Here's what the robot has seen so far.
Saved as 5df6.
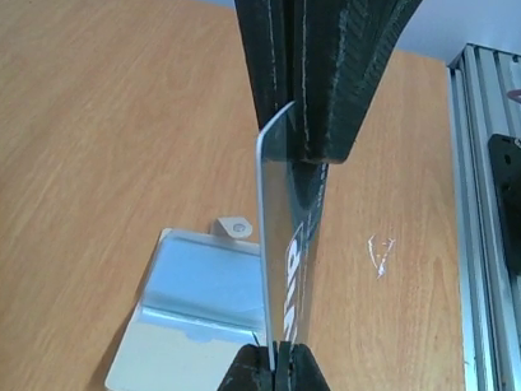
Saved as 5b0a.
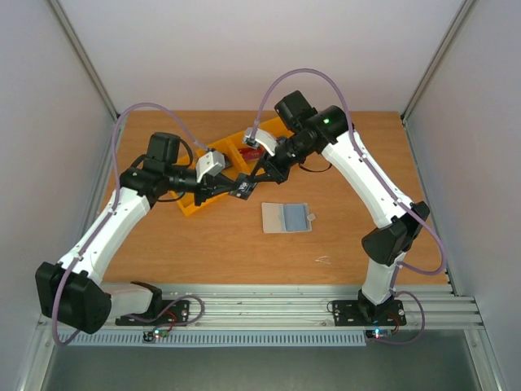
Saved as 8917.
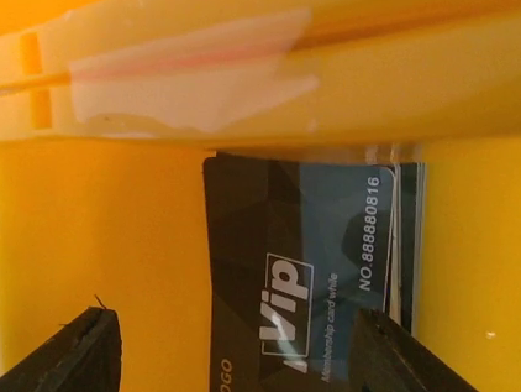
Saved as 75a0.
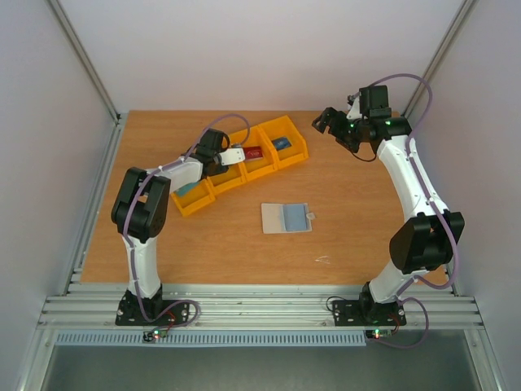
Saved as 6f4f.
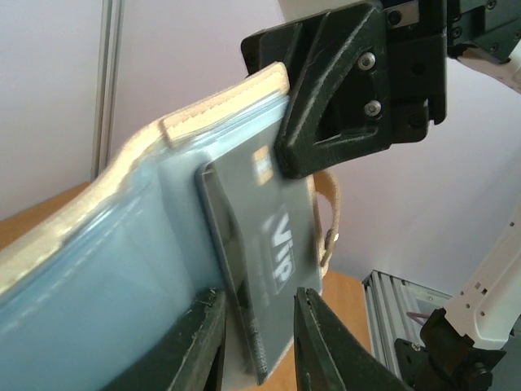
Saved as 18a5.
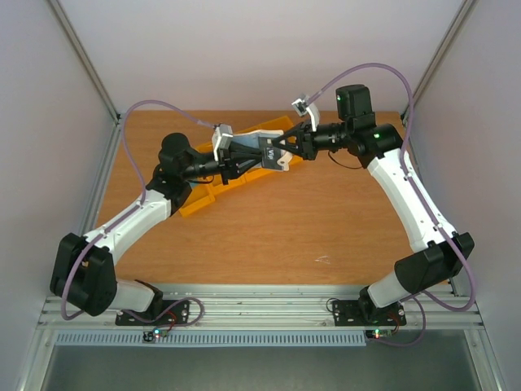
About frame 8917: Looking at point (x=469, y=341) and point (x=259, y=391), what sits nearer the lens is point (x=469, y=341).
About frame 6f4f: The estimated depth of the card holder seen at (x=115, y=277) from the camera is 7 centimetres.
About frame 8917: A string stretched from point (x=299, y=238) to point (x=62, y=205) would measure 6 centimetres.
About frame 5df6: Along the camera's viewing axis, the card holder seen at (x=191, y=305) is 39 centimetres out.
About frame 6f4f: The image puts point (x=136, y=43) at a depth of 69 centimetres.
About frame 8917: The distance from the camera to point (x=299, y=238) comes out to 13 centimetres.
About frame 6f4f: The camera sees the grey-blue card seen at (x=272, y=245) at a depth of 11 centimetres.
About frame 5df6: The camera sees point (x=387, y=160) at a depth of 55 centimetres.
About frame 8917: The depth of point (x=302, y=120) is 5 centimetres.
